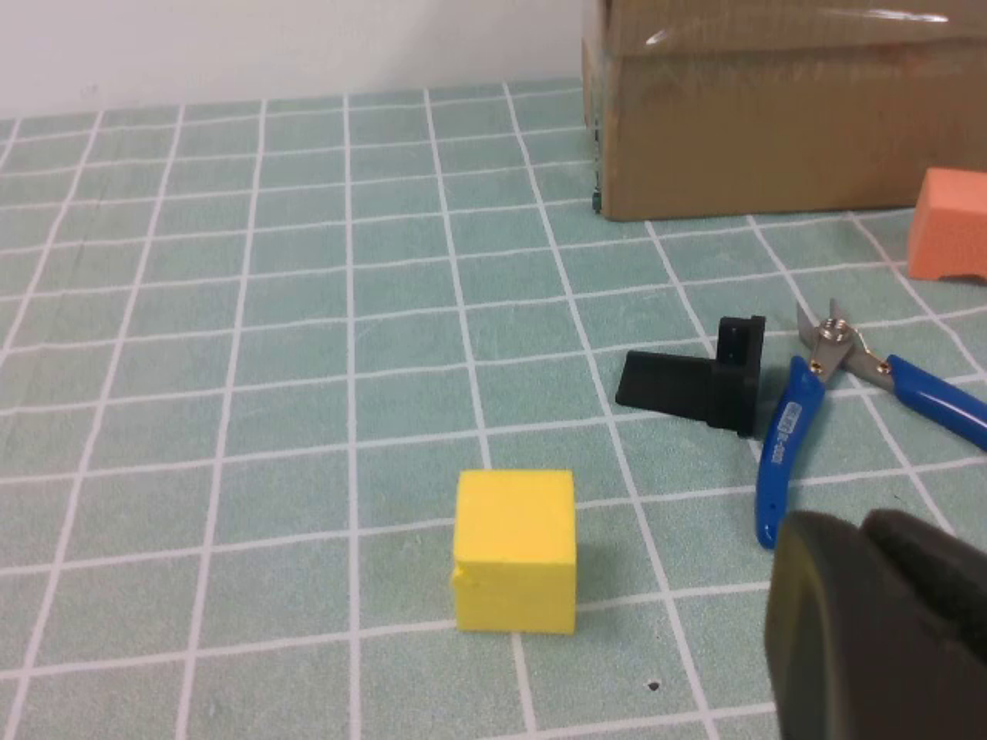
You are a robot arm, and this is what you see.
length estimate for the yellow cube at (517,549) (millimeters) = 48
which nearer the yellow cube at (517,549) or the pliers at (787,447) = yellow cube
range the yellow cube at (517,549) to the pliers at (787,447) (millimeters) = 116
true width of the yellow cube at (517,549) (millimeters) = 34
